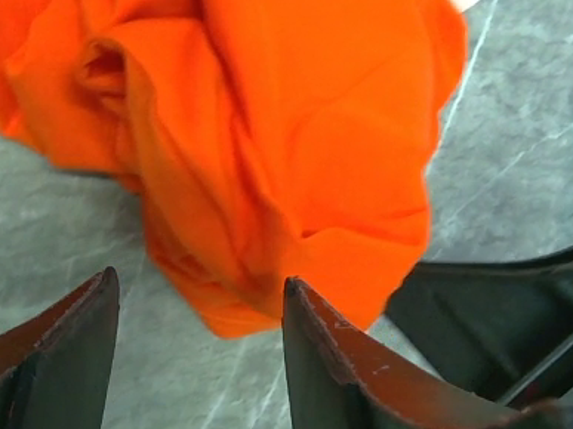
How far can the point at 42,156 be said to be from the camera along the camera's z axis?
225 millimetres

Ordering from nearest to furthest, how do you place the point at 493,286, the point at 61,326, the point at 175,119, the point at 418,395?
the point at 418,395 → the point at 61,326 → the point at 175,119 → the point at 493,286

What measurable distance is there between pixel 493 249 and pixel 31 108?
334 mm

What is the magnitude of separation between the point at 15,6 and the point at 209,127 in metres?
0.101

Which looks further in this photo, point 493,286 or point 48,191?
point 493,286

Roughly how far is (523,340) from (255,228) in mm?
142

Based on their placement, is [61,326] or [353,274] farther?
[353,274]

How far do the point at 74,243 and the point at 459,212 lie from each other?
0.844 ft

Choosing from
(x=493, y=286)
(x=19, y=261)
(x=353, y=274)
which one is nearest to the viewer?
(x=353, y=274)

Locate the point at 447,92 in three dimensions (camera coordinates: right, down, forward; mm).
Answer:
(87, -67, 329)

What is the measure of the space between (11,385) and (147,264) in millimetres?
186

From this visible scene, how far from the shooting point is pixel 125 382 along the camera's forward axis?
0.259 meters

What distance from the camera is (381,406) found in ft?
0.235

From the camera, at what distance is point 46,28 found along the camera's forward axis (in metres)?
0.184

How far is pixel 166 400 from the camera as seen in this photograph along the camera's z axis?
0.899 feet

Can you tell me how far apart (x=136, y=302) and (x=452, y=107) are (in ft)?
0.773

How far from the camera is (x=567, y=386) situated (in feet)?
0.766

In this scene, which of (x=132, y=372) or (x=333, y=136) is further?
(x=132, y=372)

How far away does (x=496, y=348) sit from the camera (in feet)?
0.824

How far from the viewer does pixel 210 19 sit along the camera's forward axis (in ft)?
0.563

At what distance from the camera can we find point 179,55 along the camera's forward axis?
0.166 meters

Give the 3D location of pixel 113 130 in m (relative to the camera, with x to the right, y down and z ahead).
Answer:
(-0.061, -0.029, 0.198)

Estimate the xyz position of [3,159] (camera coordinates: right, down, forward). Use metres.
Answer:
(-0.111, -0.022, 0.216)
